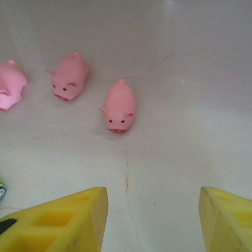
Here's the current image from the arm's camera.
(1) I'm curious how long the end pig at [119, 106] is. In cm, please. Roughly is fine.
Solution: 4
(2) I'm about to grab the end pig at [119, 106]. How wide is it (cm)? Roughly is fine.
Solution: 3
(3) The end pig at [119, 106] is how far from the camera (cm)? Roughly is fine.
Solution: 19
